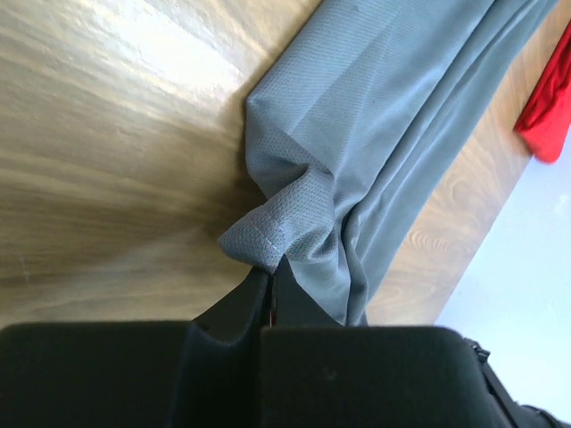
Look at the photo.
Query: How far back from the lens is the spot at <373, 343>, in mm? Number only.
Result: 32
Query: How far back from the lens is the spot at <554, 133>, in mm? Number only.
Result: 502
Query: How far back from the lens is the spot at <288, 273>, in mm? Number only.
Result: 119
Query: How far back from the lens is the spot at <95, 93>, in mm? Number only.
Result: 105
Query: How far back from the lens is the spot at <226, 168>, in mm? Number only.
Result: 153
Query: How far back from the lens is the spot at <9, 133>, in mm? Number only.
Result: 95
